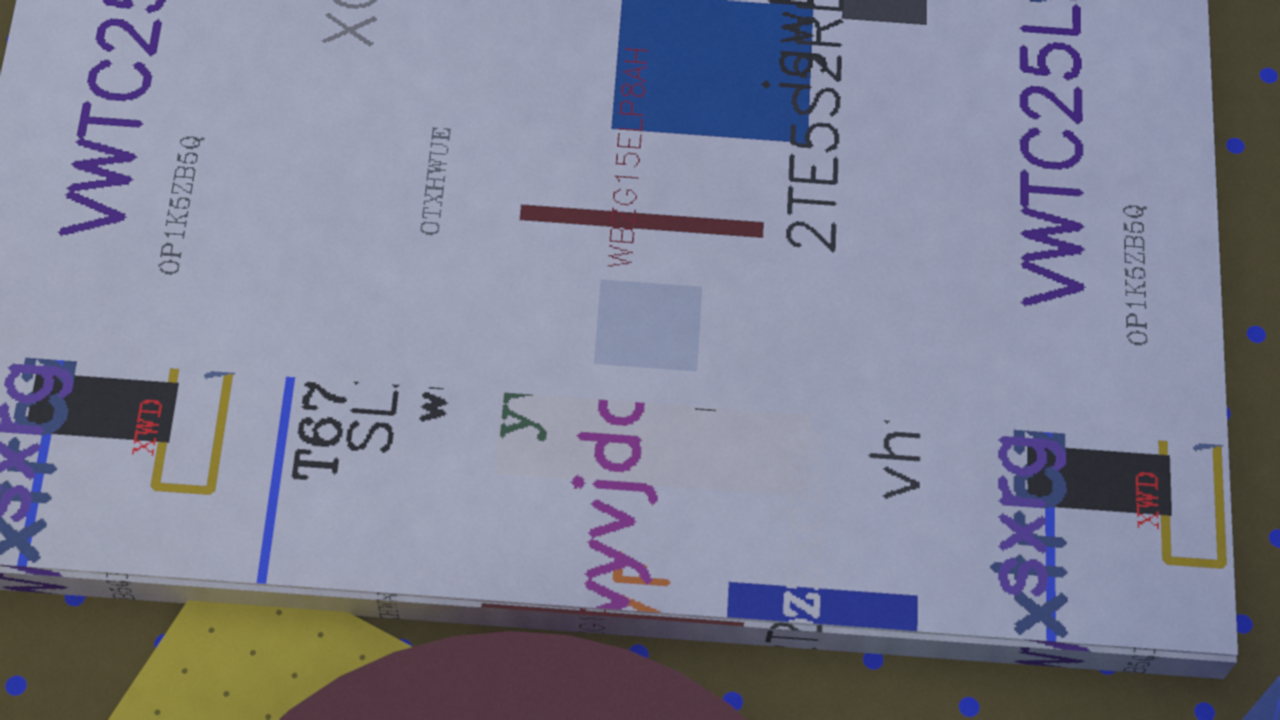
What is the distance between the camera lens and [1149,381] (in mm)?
423

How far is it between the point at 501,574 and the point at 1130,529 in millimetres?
107

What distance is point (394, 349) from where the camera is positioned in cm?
42.1

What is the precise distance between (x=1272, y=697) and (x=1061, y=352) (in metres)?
0.106

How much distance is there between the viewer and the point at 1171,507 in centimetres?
41.3

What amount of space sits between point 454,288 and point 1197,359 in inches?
5.18

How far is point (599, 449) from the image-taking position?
1.358 feet

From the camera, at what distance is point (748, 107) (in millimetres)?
445

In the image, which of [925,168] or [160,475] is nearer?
[160,475]

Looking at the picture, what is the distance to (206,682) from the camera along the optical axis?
402 millimetres

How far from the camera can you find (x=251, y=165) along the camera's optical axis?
1.431 ft

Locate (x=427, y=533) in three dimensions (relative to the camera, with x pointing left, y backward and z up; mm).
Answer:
(36, -406, -29)

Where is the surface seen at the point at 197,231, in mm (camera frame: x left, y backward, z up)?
(79, -430, 23)

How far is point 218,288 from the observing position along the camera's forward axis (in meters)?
0.425

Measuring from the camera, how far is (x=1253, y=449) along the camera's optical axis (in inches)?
16.88

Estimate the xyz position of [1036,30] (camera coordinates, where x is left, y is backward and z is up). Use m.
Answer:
(-0.075, -0.455, 0.062)

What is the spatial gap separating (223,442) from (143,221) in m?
0.046

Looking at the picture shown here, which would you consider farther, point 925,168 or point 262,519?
point 925,168

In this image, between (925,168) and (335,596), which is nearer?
(335,596)

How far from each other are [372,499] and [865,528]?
8.4 centimetres

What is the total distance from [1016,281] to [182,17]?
161 mm
